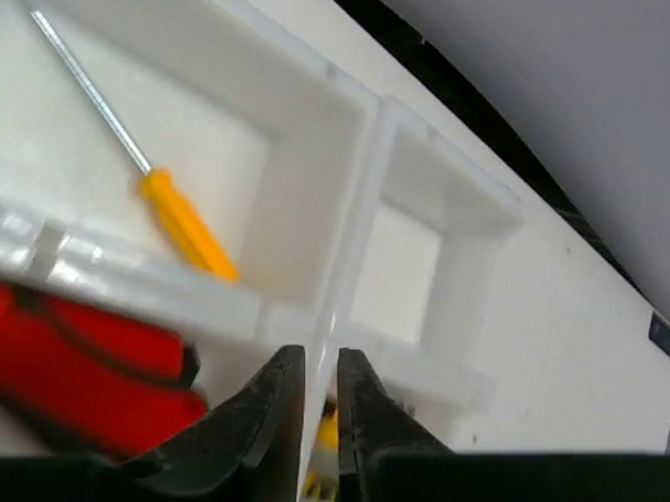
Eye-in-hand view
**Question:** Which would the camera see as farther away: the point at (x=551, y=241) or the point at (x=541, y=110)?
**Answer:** It's the point at (x=551, y=241).

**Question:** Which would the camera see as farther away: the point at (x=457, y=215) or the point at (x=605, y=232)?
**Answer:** It's the point at (x=605, y=232).

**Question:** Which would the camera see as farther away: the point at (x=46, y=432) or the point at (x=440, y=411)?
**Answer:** It's the point at (x=440, y=411).

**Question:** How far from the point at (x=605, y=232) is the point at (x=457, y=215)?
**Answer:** Around 26.8 cm.

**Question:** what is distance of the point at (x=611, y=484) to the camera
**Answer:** 3.2 cm from the camera.

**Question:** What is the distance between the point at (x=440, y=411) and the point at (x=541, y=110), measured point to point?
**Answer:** My estimate is 23.7 cm.

